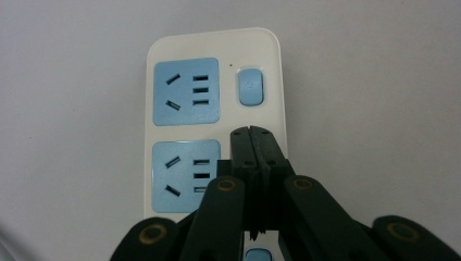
the blue switch at (250, 75) length estimate - 19 millimeters
estimated width of the blue switch at (250, 75) - 11 millimeters
the white power strip at (215, 84) depth - 121 millimeters
dist the white power strip at (215, 84) to the blue switch at (250, 75) - 18 millimeters
